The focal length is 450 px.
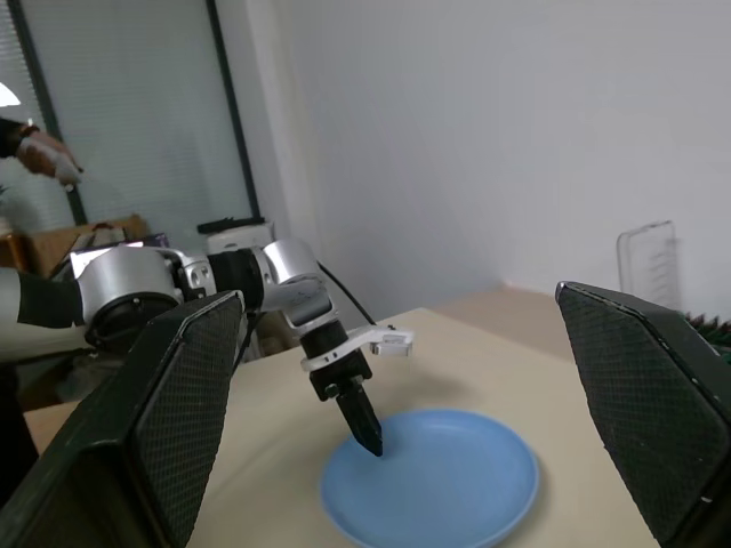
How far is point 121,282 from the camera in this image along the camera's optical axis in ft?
1.101

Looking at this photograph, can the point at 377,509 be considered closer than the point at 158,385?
No

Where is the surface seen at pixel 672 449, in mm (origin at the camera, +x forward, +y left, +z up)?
(66, -46, -26)

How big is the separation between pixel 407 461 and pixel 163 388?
0.406 meters

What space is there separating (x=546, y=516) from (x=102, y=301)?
0.373 m

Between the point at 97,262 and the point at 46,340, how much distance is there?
67 millimetres

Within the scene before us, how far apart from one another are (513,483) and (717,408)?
14.25 inches

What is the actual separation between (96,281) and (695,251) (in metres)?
0.697

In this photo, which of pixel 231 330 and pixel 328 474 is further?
pixel 328 474

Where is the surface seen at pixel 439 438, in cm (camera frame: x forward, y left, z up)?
(45.2, -8.1, -16.8)

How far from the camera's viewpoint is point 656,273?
60.8 cm

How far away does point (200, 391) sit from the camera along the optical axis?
0.075 meters

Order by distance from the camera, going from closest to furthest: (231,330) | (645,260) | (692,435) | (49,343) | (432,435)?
(692,435) → (231,330) → (49,343) → (432,435) → (645,260)

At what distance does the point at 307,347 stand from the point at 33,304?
23.3 cm

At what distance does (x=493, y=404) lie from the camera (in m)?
0.509

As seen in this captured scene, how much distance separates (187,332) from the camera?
7.2 cm

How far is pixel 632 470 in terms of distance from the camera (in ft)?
0.249

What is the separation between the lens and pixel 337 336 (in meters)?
0.455

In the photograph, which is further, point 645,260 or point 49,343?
point 645,260

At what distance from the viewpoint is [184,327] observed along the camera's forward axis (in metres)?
0.073

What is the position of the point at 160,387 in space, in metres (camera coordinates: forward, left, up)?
(0.063, 0.028, -0.016)

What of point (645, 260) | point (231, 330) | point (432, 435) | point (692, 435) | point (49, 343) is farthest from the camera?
point (645, 260)

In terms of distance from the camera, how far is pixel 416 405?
1.758 ft
